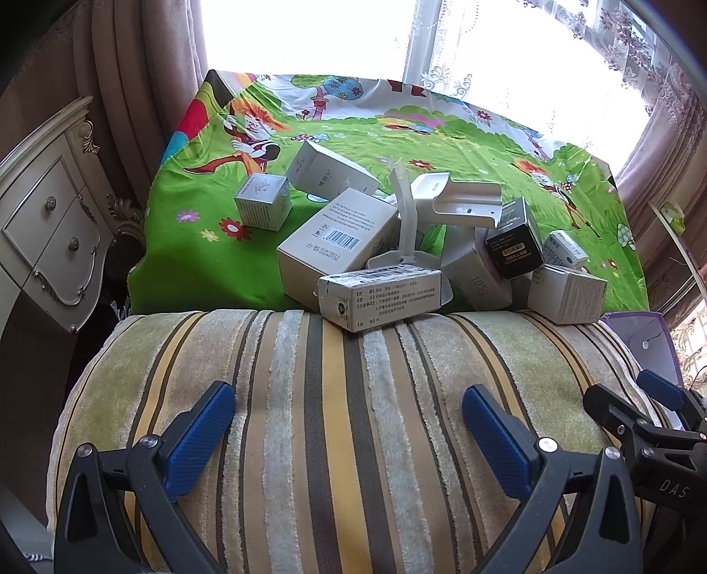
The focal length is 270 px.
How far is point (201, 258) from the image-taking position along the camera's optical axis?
20.9cm

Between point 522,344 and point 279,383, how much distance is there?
0.138 m

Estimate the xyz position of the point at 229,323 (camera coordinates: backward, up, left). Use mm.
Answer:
(-148, -11, 70)

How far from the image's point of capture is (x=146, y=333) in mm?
137

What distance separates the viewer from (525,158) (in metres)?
0.499

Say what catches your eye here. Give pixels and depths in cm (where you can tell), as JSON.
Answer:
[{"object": "cube box", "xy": [263, 201], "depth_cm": 22.4}, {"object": "barcode box", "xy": [340, 243], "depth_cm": 18.6}, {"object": "white plastic stand", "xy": [460, 199], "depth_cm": 22.1}, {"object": "black box", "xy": [515, 241], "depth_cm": 17.3}, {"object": "cream dresser", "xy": [53, 221]}, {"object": "striped cushion", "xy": [336, 420], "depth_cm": 10.3}]

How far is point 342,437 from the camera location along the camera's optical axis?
9.8 centimetres

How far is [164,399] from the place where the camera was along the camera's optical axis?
104 mm

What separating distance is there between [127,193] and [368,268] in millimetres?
692

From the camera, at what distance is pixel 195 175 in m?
0.257

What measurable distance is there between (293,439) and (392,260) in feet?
0.482

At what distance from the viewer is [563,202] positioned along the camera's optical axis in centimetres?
40.1

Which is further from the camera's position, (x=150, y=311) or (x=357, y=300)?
(x=150, y=311)

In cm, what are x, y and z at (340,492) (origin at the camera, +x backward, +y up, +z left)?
(-8.0, -6.6, 0.3)

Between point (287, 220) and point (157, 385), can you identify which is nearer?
point (157, 385)

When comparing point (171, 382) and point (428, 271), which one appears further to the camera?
point (428, 271)

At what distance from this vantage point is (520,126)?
0.559 metres

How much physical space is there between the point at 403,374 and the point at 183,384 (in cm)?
10.6
